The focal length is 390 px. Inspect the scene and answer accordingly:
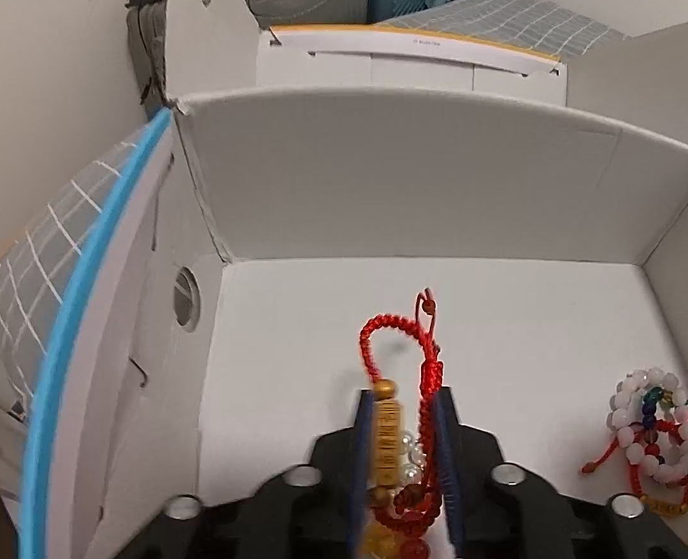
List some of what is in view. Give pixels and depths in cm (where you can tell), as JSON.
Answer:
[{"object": "red cord bracelet", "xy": [399, 377]}, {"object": "white box", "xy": [405, 179], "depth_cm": 20.7}]

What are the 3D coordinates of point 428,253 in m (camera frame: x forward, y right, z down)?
(0.253, 0.055, -0.018)

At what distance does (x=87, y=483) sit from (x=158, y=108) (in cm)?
73.4

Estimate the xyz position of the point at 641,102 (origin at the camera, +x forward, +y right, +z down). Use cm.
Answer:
(24.2, 24.8, -16.3)

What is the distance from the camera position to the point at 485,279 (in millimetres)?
247

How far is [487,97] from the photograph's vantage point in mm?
166

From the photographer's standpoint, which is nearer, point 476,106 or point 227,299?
point 476,106

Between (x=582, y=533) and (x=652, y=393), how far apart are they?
0.19 metres

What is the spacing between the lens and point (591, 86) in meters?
0.32

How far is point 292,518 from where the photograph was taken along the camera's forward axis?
64 millimetres

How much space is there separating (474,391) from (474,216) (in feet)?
0.34

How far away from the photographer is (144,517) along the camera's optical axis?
0.12m

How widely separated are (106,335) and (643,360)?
29.9 cm

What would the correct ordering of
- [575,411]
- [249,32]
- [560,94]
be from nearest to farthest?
[575,411] < [249,32] < [560,94]

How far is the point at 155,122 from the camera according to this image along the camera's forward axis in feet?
0.50

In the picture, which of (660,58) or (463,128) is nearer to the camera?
(463,128)

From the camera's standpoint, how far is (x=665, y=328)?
8.62 inches

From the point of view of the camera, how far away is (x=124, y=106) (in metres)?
0.67
